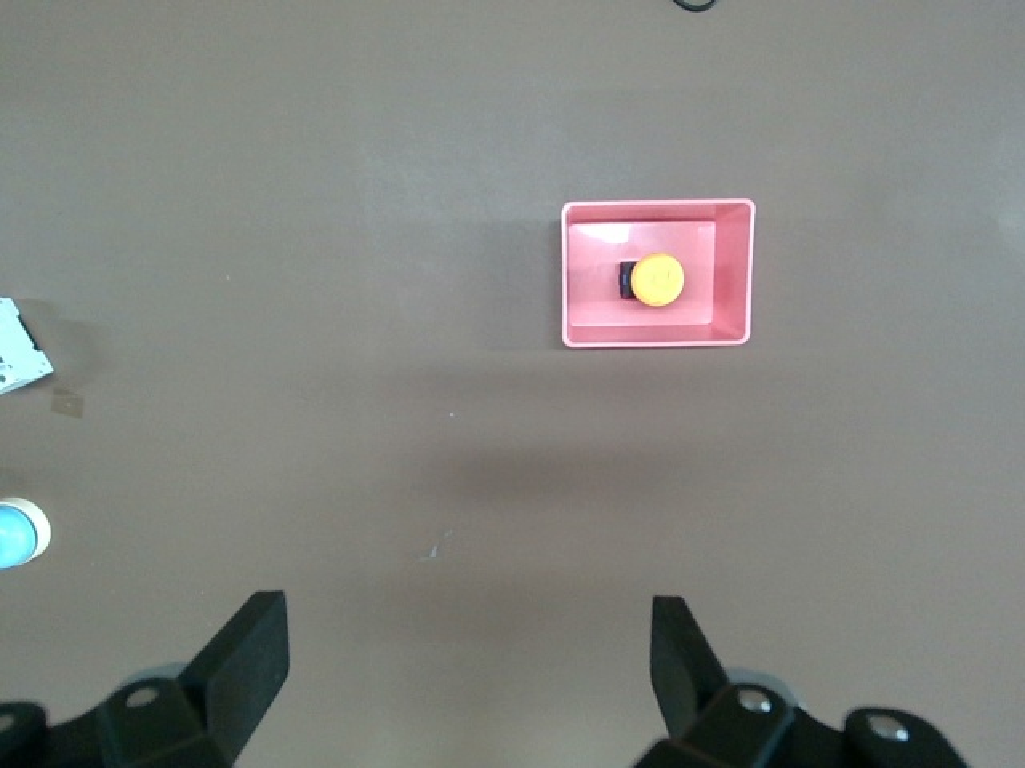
Input: Which of the yellow button at (657,279) or the pink box at (710,232) would a compact lightbox less easily hold for photographing?
(A) the pink box (B) the yellow button
Output: (A)
Input: If a grasp were aimed at the exact centre of this view, on which side of the gripper would the pink box at (710,232) be, right or left?
(A) left (B) right
Output: (B)
Input: When carrying the pink box at (710,232) past obstacles, does the arm need less clearance than with the yellow button at (657,279)?
(A) yes (B) no
Output: (B)
